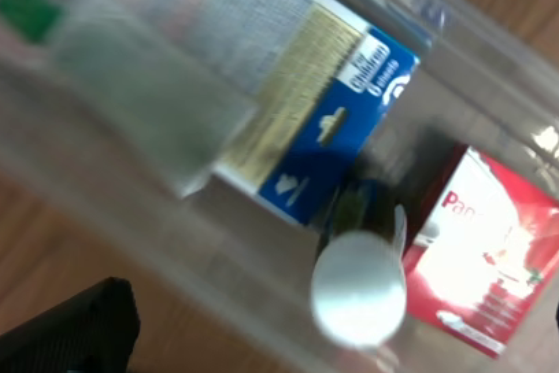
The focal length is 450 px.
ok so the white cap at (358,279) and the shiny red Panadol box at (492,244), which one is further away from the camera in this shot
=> the shiny red Panadol box
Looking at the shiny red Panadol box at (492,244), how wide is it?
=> 7.1cm
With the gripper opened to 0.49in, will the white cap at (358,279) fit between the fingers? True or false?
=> false
